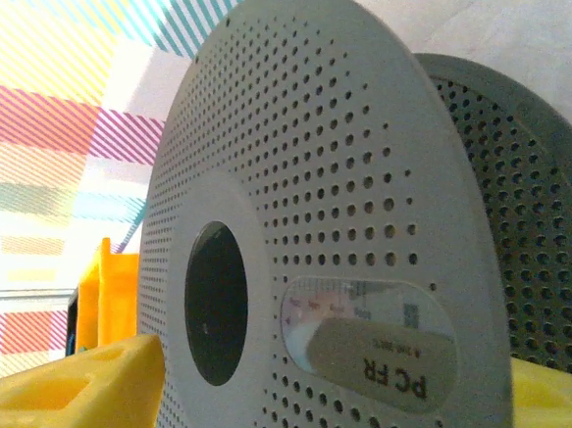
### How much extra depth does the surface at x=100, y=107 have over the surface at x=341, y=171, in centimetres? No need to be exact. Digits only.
27

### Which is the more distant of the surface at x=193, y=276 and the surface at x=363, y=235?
surface at x=193, y=276

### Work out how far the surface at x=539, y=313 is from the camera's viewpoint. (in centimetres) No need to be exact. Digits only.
10

